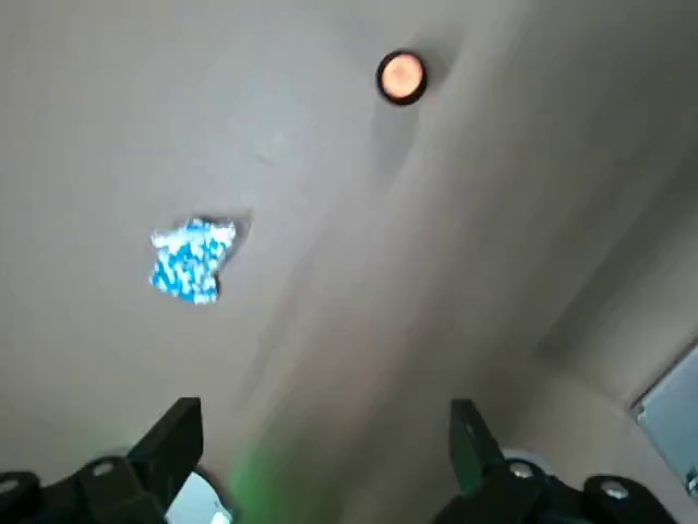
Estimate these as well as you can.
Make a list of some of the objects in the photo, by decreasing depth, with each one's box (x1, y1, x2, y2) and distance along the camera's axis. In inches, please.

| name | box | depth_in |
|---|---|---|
| blue and white packet | [151, 218, 239, 305] | 19.6 |
| gray metal plate | [635, 345, 698, 498] | 18.7 |

